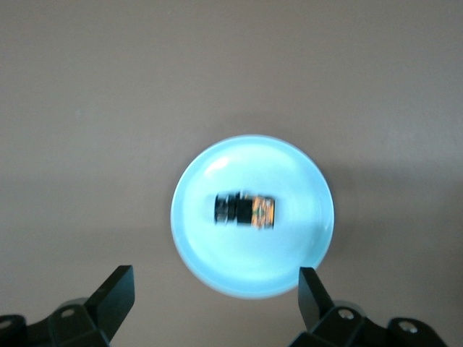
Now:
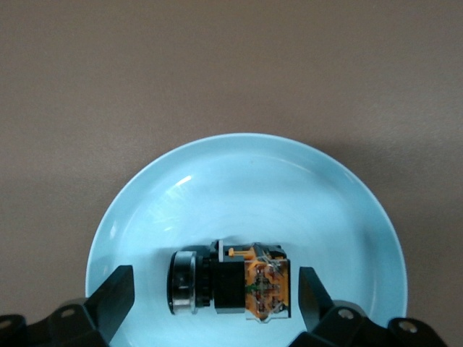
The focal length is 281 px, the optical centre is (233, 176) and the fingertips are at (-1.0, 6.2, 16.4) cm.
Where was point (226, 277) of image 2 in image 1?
[243, 207]
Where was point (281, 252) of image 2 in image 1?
[271, 197]
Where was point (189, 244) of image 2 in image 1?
[224, 190]
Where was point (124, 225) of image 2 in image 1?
[189, 183]
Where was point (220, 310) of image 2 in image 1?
[239, 223]
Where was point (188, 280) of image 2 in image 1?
[224, 207]
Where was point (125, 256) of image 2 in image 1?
[191, 199]
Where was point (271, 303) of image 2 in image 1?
[264, 221]
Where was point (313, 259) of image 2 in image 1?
[289, 205]
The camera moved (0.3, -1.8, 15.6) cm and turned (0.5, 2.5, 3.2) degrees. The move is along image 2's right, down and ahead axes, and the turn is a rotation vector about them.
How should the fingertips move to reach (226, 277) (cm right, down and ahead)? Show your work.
Match in image 1: (243, 207)
Lens distortion: small
Without the rotation = (243, 207) rotated by (-0.5, -2.5, -3.2) degrees = (233, 209)
Disparity in y = 209 − 277 = -68 px
Pixels from centre = 209 − 176 = 33 px
Depth = (focal length × move down − pixels from centre × move ahead) / disparity = (281 × (-1.8) − 33 × 15.6) / (-68) = (-505.8 − 514.8) / (-68) = -1020.6 / (-68) = 15.0 cm
Right of the camera = (x − centre x) × depth / focal length = (226 − 233) × 15.0 / 281 = -0.4 cm
Down from the camera = (y − centre y) × depth / focal length = (277 − 176) × 15.0 / 281 = 5.4 cm
From the fingertips = (right, down, depth) − fingertips = (-0.4, 5.4, 15.0) − (-1.0, 6.2, 16.4) = (0.6, -0.8, -1.4) cm
Between the fingers? yes
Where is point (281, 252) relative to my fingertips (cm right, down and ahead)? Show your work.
Match in image 1: (271, 197)
Lens distortion: small
Without the rotation = (271, 197) rotated by (-0.5, -2.5, -3.2) degrees = (260, 198)
Disparity in y = 198 − 252 = -54 px
Pixels from centre = 198 − 176 = 22 px
Depth = (focal length × move down − pixels from centre × move ahead) / disparity = (281 × (-1.8) − 22 × 15.6) / (-54) = (-505.8 − 343.2) / (-54) = -849 / (-54) = 15.7 cm
Right of the camera = (x − centre x) × depth / focal length = (281 − 233) × 15.7 / 281 = 2.7 cm
Down from the camera = (y − centre y) × depth / focal length = (252 − 176) × 15.7 / 281 = 4.2 cm
From the fingertips = (right, down, depth) − fingertips = (2.7, 4.2, 15.7) − (-1.0, 6.2, 16.4) = (3.7, -2.0, -0.7) cm
Between the fingers? no
